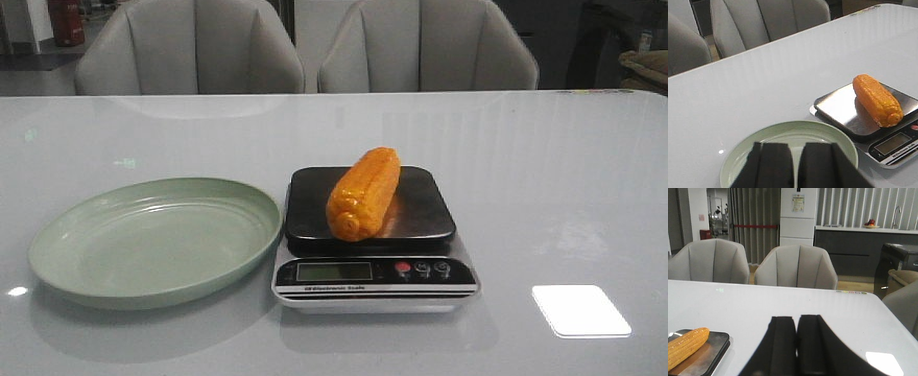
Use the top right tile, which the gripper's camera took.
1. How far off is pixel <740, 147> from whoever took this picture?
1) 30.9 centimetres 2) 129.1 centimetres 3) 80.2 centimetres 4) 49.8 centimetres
4) 49.8 centimetres
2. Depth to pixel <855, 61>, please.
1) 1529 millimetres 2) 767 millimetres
2) 767 millimetres
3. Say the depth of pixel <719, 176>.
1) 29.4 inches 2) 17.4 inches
2) 17.4 inches
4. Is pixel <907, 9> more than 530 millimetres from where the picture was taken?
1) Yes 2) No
1) Yes
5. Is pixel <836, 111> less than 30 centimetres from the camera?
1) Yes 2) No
2) No
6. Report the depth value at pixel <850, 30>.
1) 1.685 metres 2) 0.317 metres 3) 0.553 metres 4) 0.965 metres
4) 0.965 metres
